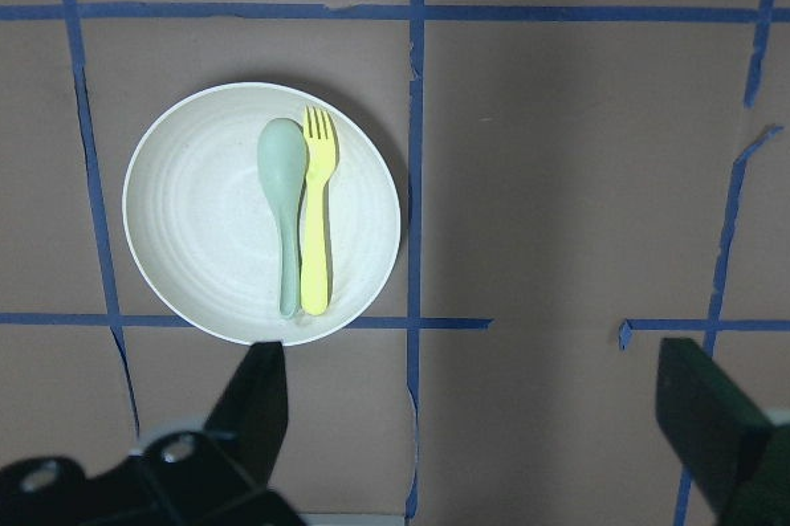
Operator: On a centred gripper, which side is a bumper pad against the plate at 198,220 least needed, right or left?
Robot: right
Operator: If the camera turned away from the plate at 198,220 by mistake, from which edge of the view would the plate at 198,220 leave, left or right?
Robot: left
